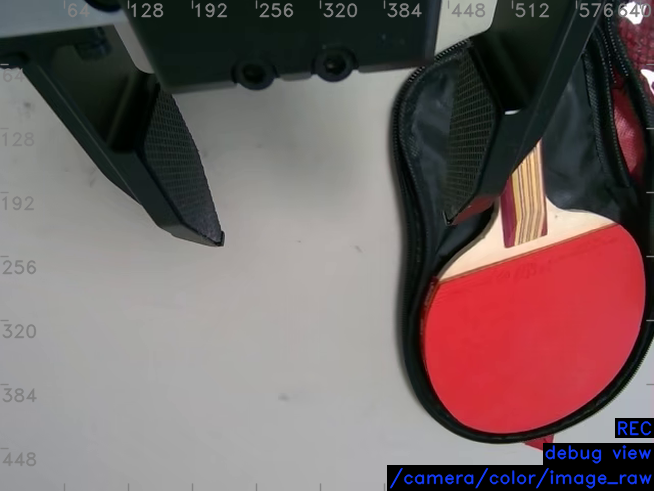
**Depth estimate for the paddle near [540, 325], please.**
About 25.2 cm

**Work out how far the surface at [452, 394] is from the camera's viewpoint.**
About 26.0 cm

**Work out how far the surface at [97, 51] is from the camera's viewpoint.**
About 6.8 cm

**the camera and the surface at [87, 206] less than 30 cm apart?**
Yep

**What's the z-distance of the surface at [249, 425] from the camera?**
About 26.1 cm

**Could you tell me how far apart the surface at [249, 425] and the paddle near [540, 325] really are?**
About 19.6 cm

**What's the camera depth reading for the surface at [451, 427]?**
About 27.3 cm

